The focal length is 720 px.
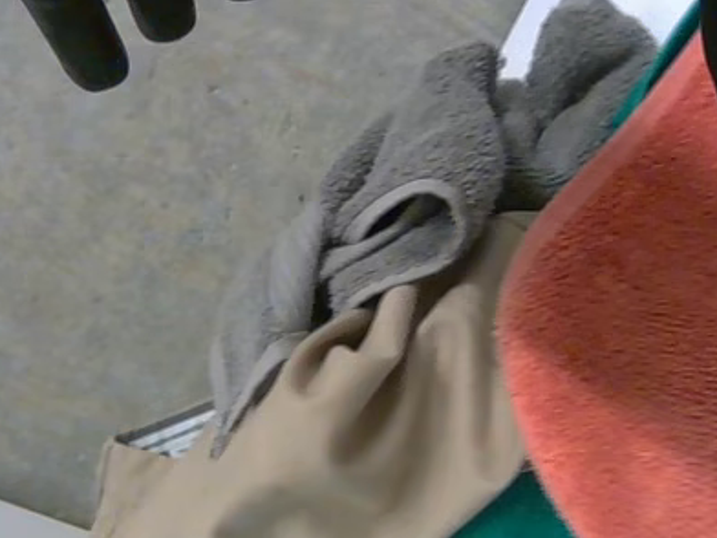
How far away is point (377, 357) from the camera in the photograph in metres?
0.26

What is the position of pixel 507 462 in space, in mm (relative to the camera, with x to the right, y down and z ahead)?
(49, 63, 234)

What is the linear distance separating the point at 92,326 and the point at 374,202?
0.43 m

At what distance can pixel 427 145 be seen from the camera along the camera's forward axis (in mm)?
295

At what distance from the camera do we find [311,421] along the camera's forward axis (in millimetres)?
239

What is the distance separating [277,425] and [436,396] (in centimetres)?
5.7

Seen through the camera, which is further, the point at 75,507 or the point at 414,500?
the point at 75,507

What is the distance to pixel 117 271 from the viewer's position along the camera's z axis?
0.63m

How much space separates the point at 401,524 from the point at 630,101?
0.21 metres

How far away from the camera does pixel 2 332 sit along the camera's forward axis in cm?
62.7

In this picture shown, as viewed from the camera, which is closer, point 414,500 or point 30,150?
point 414,500

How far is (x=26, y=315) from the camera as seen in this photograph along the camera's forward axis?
0.63 m

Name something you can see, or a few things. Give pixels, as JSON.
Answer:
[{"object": "towel", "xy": [708, 445]}]

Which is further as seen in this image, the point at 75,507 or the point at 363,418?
the point at 75,507

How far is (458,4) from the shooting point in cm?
63.3

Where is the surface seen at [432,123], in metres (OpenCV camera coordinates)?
(0.033, -0.064, 0.316)

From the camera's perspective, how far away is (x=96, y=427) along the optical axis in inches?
25.89

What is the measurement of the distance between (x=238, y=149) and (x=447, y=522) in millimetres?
451
